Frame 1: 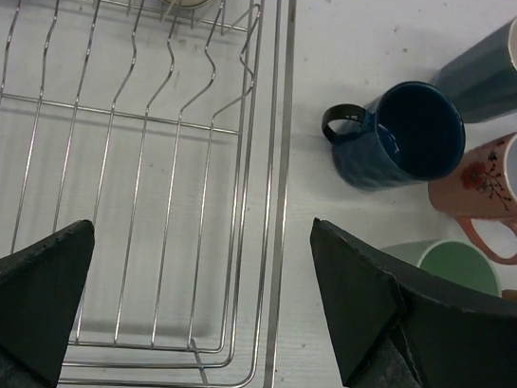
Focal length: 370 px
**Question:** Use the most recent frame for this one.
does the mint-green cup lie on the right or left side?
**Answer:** Right.

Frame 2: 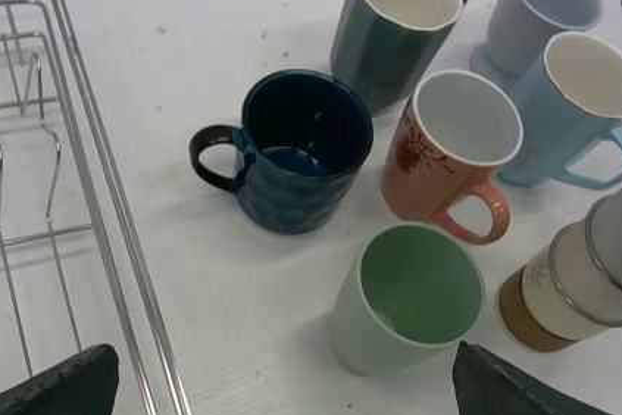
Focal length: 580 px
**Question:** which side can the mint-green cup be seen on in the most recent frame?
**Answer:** Right.

